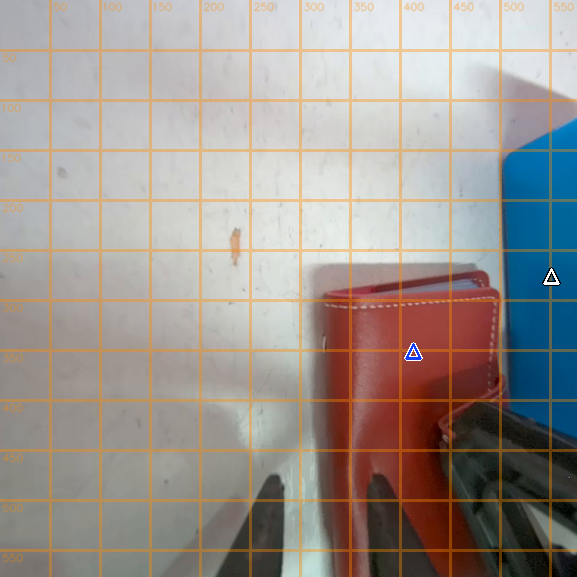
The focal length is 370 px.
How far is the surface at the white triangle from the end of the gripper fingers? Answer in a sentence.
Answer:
That's about 11.7 cm.
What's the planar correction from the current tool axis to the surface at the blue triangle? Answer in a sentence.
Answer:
Go 2.9 cm right and 1.7 cm up.
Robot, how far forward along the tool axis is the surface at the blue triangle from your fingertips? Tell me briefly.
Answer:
Approx. 3.7 cm.
